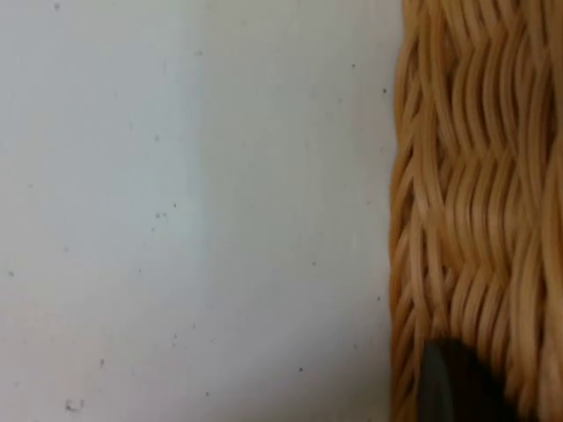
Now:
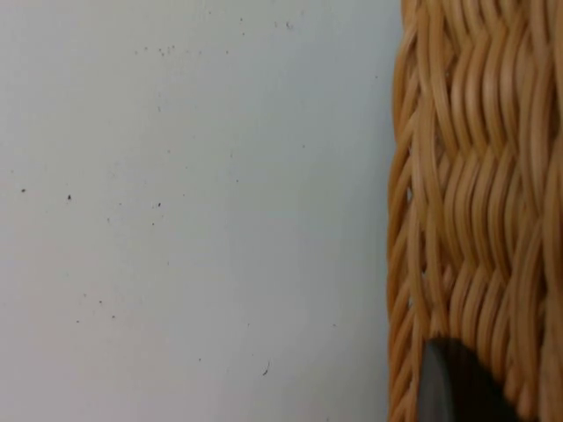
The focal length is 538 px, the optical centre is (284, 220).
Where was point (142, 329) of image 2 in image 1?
out of view
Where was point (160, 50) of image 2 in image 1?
out of view
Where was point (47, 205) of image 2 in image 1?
out of view
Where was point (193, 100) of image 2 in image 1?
out of view
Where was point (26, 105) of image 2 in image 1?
out of view
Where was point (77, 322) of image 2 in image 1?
out of view
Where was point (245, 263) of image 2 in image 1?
out of view
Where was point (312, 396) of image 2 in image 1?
out of view
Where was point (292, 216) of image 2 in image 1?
out of view
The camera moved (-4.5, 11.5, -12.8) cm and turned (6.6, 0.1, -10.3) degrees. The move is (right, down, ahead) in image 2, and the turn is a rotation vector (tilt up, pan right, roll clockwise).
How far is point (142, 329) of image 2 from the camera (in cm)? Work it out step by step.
Match in image 1: out of view, so can't triangulate
Estimated depth ≈ 20.4 cm
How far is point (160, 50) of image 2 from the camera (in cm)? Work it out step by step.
Match in image 1: out of view, so can't triangulate
Estimated depth ≈ 19.9 cm
